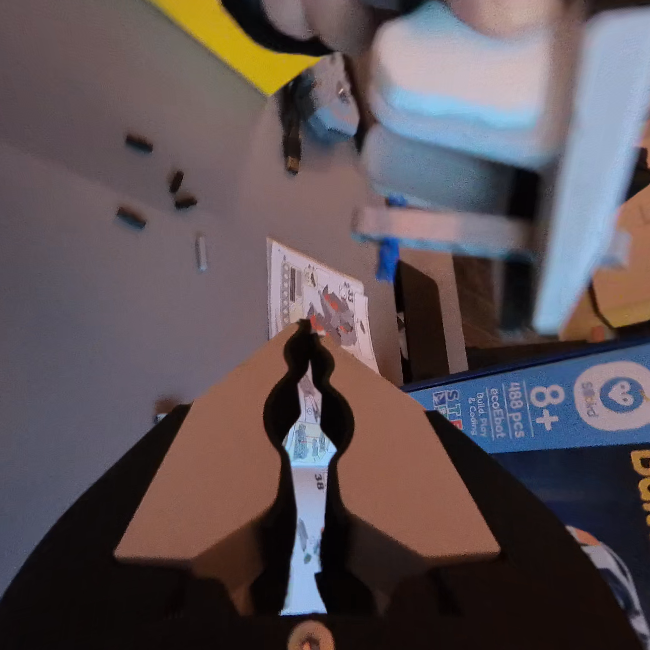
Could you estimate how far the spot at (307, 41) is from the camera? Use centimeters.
15.1 cm
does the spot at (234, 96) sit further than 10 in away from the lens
yes
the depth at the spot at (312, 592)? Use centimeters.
27.0 cm
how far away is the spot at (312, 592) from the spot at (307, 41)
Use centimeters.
31.2 cm
